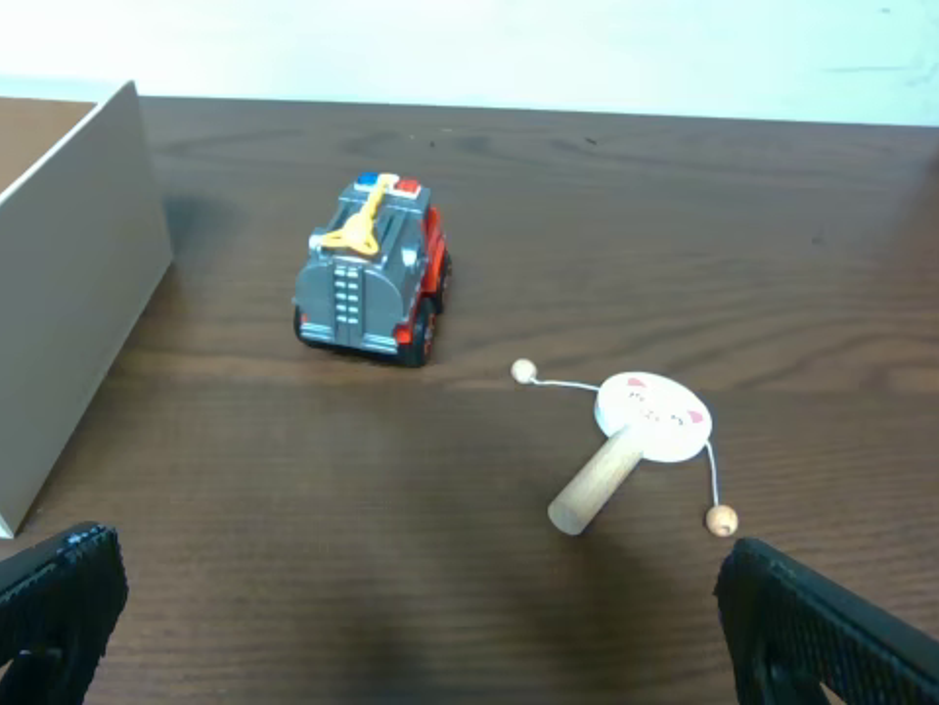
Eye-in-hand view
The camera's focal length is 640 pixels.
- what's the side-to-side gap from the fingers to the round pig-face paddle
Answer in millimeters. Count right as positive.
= 101
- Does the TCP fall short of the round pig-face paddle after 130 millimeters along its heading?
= yes
